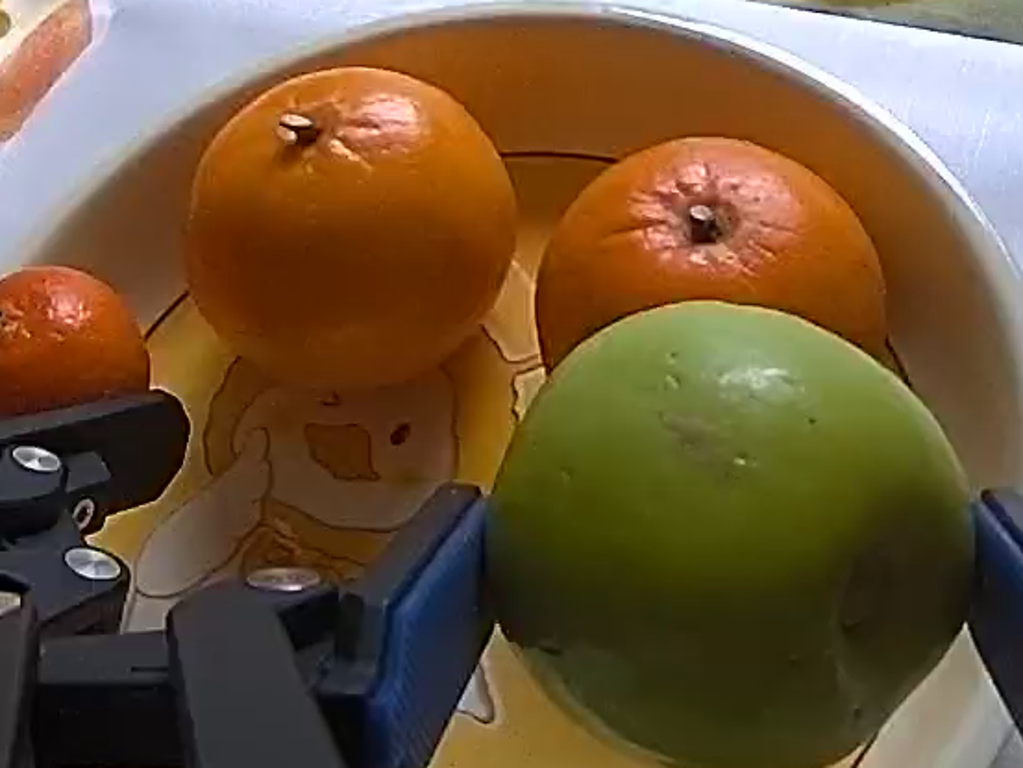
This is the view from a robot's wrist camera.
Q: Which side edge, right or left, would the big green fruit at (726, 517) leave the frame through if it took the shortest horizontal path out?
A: right
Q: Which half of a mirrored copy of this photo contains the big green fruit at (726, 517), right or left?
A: left
